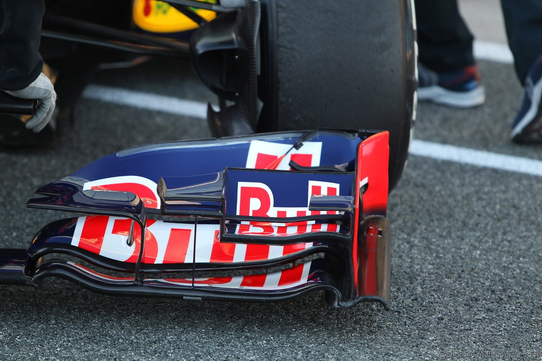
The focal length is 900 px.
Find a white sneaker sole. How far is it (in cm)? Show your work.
Location: (452, 96)
Edges: (418, 94), (485, 98)
Apparent size = sqrt((485 - 418)^2 + (98 - 94)^2) = 67 px
True size ≈ 18.7 cm
Distance = focal length * true size / apparent size = 900 * 18.7 / 67 = 251.2 cm
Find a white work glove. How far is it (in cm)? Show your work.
Location: (44, 98)
Edges: (40, 74), (40, 130)
Apparent size = 130 - 74 = 56 px
True size ≈ 10.1 cm
Distance = focal length * true size / apparent size = 900 * 10.1 / 56 = 162.3 cm
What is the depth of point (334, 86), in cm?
170.3
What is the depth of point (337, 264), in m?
1.61
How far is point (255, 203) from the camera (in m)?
1.58
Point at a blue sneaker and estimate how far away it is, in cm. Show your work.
Location: (451, 87)
Edges: (418, 83), (485, 91)
Apparent size = sqrt((485 - 418)^2 + (91 - 83)^2) = 67 px
True size ≈ 18.8 cm
Distance = focal length * true size / apparent size = 900 * 18.8 / 67 = 252.5 cm
